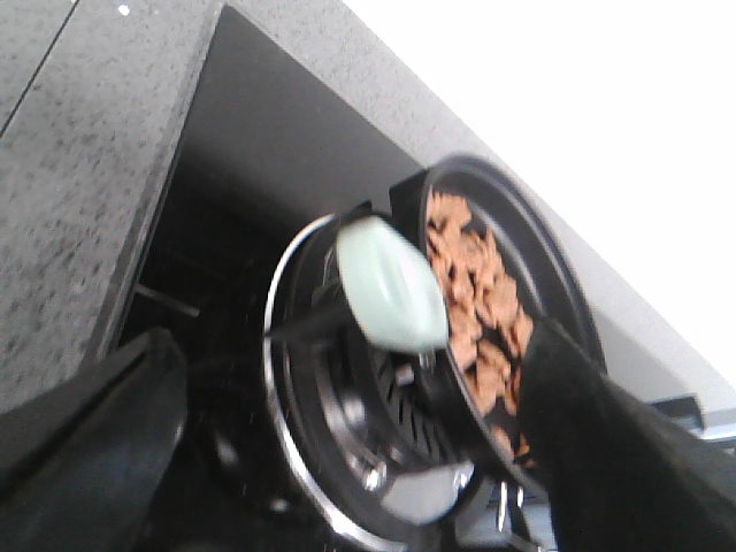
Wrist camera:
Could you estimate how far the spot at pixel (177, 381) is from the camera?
3.8 inches
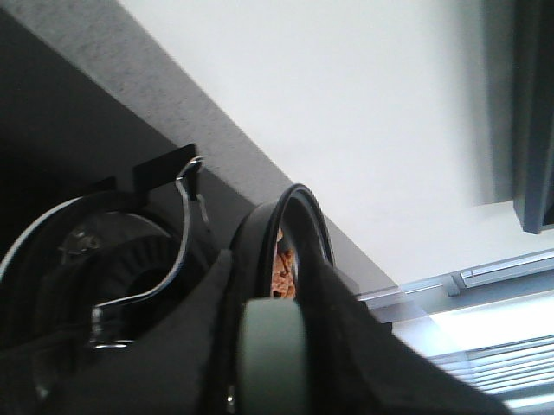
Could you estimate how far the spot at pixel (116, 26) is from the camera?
13.6 inches
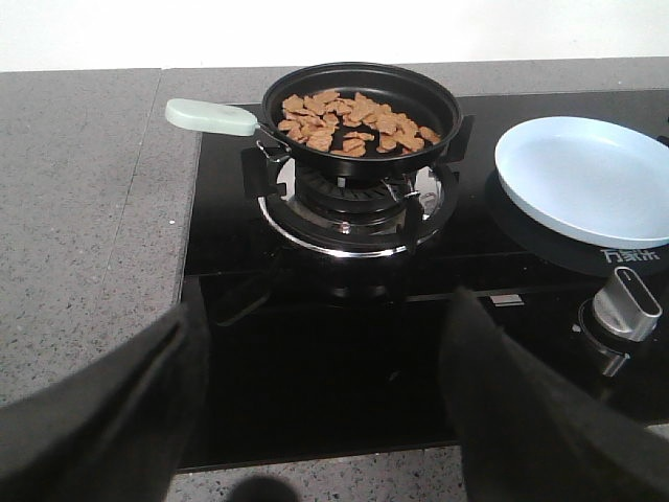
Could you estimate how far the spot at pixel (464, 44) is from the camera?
26.9 inches
